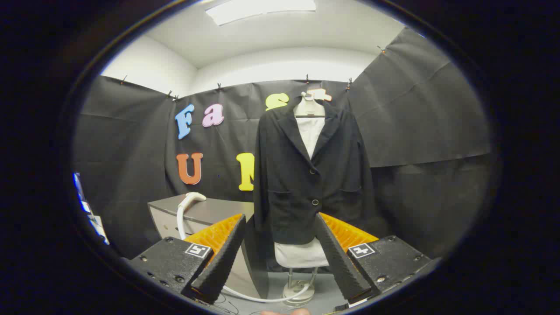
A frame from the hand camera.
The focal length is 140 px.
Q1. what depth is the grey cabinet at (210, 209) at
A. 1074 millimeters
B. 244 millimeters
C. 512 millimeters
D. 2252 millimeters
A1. C

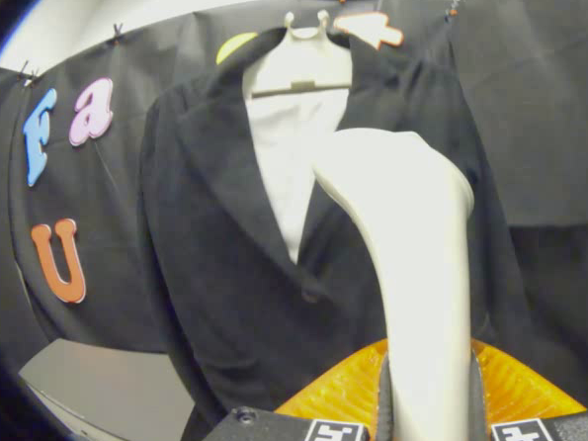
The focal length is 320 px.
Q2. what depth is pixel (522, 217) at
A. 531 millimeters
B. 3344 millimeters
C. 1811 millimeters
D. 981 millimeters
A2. A

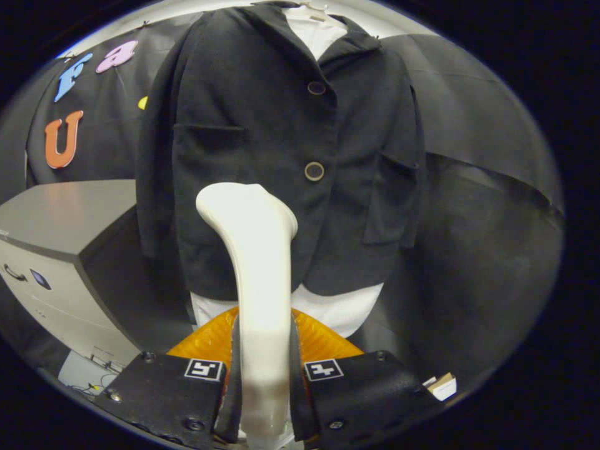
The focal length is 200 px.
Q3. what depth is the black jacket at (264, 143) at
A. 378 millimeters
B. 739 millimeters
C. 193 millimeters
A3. C

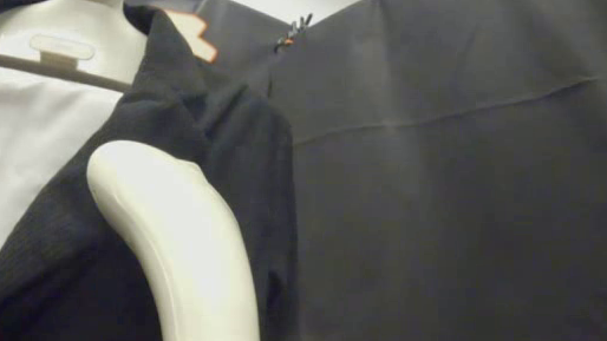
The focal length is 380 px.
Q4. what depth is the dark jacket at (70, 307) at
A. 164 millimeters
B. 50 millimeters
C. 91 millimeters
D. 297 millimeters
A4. A

